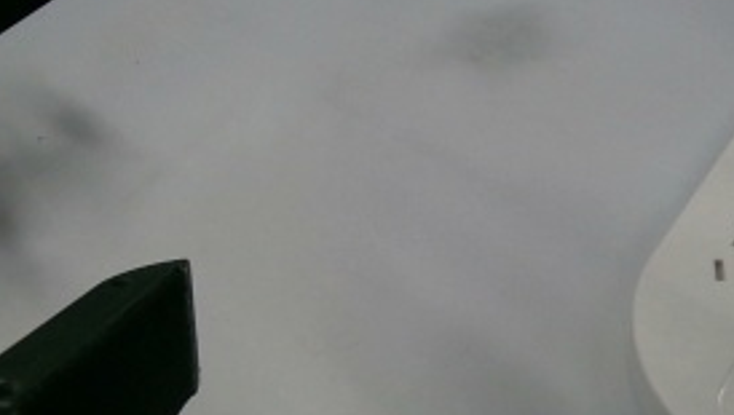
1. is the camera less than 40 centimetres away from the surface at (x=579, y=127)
Yes
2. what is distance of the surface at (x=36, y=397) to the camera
6.1 centimetres
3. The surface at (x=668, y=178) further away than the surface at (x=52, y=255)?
No
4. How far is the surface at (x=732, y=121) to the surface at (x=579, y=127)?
6.4 centimetres
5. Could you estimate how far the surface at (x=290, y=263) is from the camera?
27.7 centimetres
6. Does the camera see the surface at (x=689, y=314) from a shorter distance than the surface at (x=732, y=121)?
Yes
